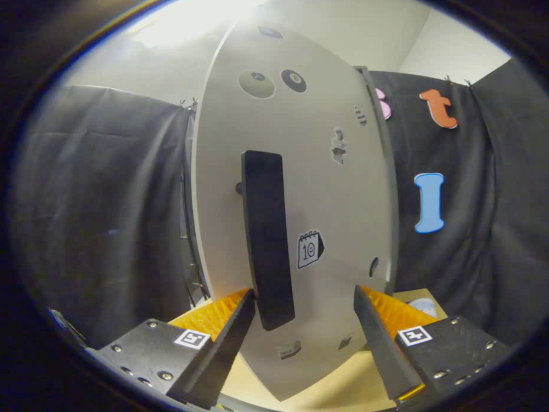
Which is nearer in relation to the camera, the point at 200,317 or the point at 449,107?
the point at 200,317

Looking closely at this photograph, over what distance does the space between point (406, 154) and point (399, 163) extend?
0.066 meters

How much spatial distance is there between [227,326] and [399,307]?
0.107 m

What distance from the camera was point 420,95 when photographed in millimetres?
621

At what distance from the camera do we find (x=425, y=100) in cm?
61.5

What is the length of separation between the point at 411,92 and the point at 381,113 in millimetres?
702

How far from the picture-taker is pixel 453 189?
0.625 metres

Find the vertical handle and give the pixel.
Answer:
(268, 237)

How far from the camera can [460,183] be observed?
604 mm

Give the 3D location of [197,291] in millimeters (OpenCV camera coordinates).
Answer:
(-507, 599, 1051)

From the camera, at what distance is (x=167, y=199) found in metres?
0.975

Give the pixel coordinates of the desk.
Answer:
(332, 389)

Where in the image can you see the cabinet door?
(302, 190)

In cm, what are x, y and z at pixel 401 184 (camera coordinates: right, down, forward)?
(56.0, -11.7, 73.2)

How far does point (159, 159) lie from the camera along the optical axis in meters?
0.943

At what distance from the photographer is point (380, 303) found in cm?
10.0

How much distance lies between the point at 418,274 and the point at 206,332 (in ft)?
3.422

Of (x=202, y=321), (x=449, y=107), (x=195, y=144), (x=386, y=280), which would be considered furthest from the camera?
(x=449, y=107)

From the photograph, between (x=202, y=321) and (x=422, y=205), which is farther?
(x=422, y=205)

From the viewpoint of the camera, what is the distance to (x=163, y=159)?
96.1 centimetres
